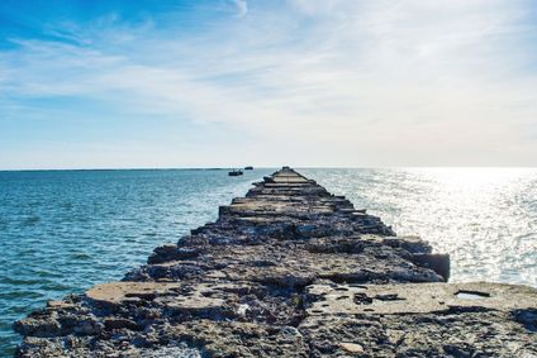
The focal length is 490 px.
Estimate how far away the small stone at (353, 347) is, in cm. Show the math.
Endpoints: (339, 345), (364, 350)
Real size ≈ 14.9 cm
Size in the image = sqrt((364 - 339)^2 + (350 - 345)^2) = 25 px
Depth = focal length * real size / size in the image = 490 * 14.9 / 25 = 292.0 cm
